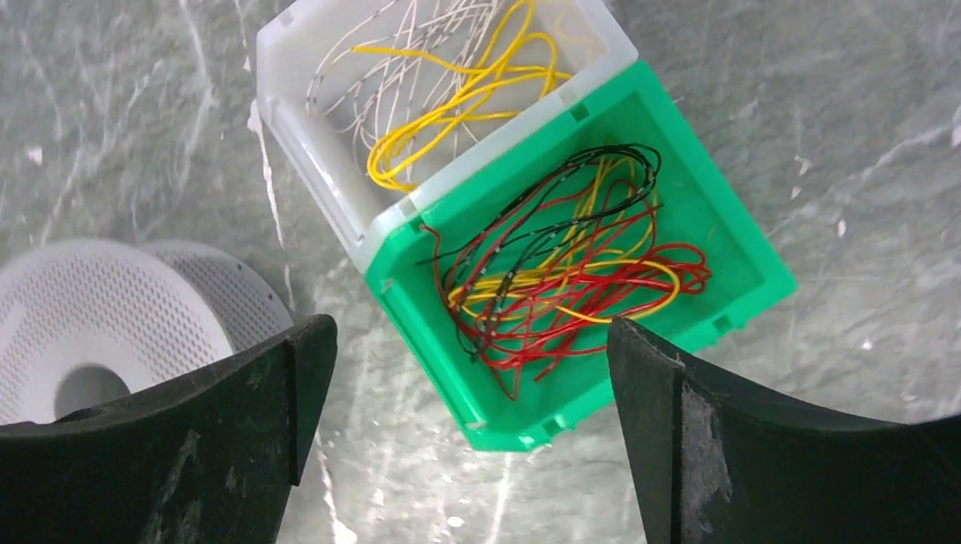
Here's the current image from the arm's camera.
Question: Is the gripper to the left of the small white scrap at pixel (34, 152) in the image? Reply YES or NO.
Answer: NO

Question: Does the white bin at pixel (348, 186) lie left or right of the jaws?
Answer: left

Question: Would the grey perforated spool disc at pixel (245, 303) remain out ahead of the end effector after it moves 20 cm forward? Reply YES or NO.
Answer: NO

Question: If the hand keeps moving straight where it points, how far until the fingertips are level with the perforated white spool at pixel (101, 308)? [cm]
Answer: around 7.8 cm

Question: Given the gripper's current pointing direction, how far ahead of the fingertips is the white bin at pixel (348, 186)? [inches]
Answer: around 5.6 in

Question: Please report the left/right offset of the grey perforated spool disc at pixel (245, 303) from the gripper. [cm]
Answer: 16.2 cm left

